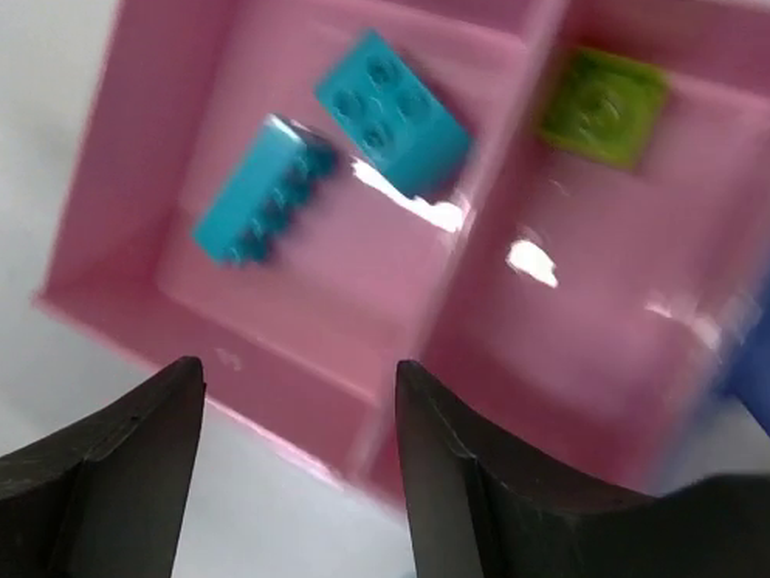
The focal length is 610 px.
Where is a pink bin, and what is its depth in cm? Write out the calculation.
Pixel: (570, 290)
Endpoints: (85, 143), (750, 291)
Size in the image = √((750 - 85)² + (291 - 143)²) = 681 px
Actual size ≈ 23.6 cm
Distance from the camera = focal length × actual size / size in the image = 610 × 23.6 / 681 = 21.1 cm
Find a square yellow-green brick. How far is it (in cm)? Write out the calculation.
Pixel: (608, 101)
Endpoints: (588, 157), (621, 57)
Size in the image = √((621 - 588)² + (157 - 57)²) = 105 px
Actual size ≈ 3.3 cm
Distance from the camera = focal length × actual size / size in the image = 610 × 3.3 / 105 = 19.2 cm
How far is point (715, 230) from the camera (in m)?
0.206
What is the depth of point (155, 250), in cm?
29.0
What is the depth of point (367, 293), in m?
0.258
